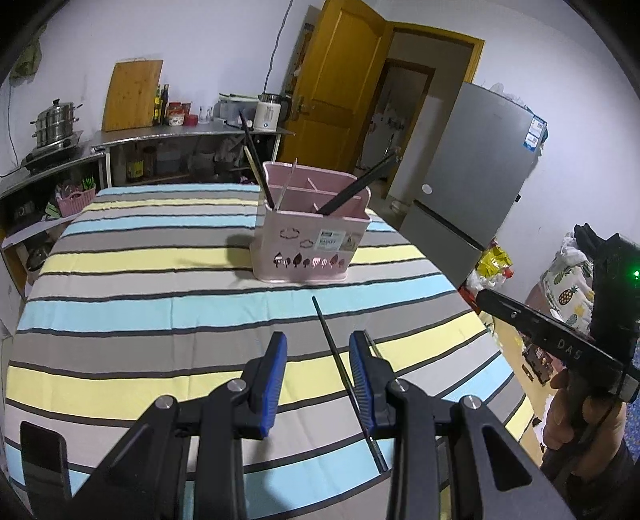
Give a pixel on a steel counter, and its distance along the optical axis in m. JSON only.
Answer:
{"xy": [188, 134], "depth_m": 0.938}

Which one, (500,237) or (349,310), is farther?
(500,237)

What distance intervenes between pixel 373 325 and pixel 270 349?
24.4 centimetres

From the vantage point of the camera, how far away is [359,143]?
3.205 meters

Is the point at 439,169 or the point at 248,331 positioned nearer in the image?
the point at 248,331

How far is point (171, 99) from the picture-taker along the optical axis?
1.023 metres

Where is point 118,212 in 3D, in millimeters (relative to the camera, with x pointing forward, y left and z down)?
(358, 392, -124)

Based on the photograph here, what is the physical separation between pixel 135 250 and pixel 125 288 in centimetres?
8.1

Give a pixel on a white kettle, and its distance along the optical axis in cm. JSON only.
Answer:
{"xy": [267, 114], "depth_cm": 117.8}

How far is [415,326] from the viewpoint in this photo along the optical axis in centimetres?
34.4

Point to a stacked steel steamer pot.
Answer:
[56,122]

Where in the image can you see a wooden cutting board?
(132,96)

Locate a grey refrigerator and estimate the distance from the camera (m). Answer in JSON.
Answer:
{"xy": [476, 168], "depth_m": 0.941}

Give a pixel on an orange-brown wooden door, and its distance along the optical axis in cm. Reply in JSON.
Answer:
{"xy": [340, 84], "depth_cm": 143.0}

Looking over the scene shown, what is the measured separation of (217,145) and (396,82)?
301.6cm

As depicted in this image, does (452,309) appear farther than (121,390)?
Yes

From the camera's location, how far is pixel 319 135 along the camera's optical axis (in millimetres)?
1659

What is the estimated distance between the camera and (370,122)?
3.154m

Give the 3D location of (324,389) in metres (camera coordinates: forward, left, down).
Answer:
(0.238, -0.008, 0.120)

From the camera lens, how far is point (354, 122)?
1.806 metres

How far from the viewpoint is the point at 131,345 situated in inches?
7.92

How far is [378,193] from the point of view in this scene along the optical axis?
10.769 feet

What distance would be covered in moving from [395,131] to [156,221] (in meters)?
4.292
